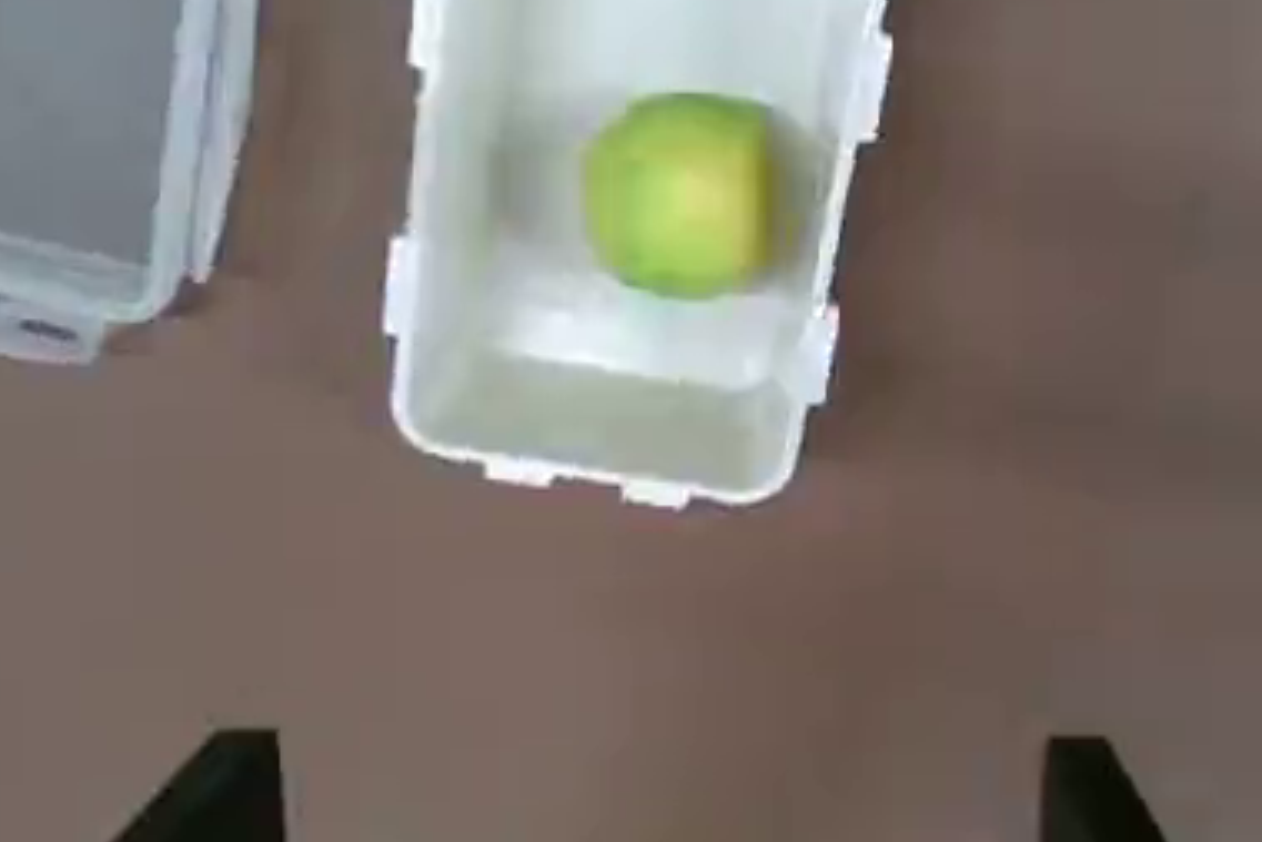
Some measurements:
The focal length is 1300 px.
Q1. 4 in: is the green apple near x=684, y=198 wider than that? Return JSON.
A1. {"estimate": false}

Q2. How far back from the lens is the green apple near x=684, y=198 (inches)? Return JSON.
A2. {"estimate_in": 19}

